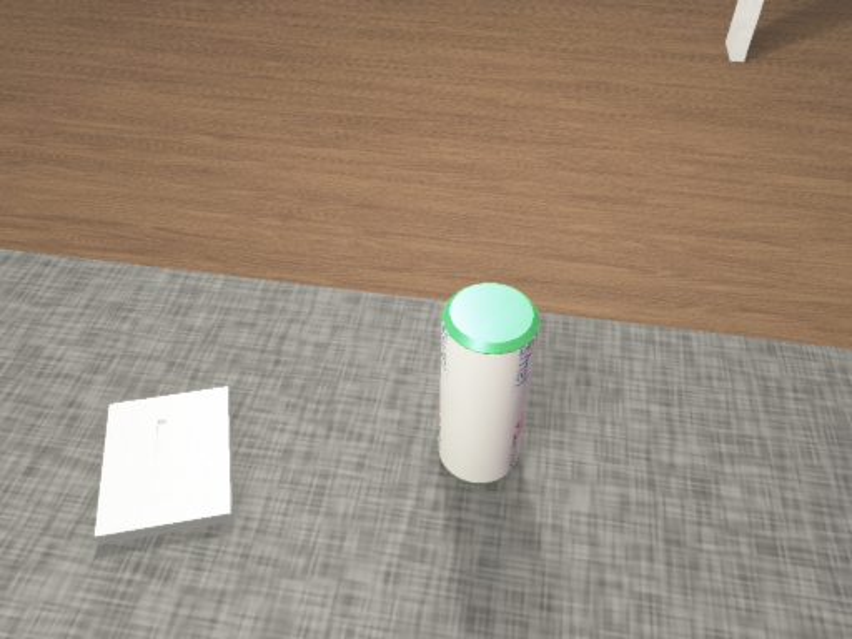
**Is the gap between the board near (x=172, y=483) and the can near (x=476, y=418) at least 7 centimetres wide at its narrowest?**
Yes.

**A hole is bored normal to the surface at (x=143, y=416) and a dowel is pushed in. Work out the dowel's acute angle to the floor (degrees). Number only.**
90

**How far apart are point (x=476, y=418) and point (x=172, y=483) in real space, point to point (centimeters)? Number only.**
20

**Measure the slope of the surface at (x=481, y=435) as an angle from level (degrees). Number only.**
90

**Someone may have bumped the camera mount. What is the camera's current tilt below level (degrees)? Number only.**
46

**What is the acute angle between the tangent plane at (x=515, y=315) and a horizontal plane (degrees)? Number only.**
0

